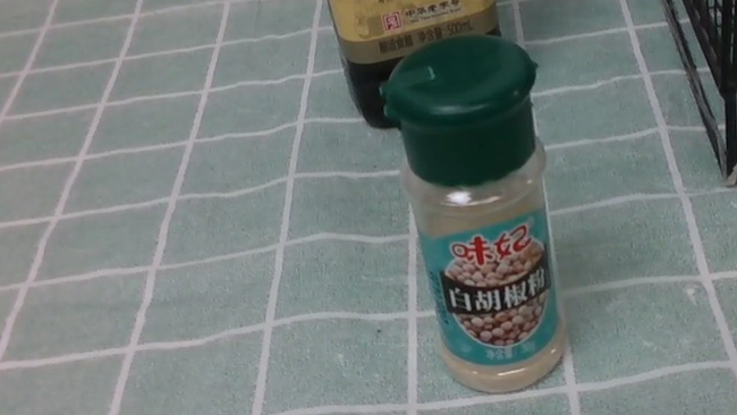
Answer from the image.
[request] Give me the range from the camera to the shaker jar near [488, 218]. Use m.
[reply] Around 0.264 m.
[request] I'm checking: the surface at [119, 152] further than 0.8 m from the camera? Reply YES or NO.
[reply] NO
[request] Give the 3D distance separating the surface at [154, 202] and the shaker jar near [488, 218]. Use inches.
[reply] It comes to 7.4 in.
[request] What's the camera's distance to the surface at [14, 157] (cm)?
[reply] It's roughly 46.0 cm from the lens.
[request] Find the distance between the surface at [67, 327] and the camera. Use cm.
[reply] About 36.5 cm from the camera.
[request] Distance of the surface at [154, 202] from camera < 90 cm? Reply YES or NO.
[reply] YES
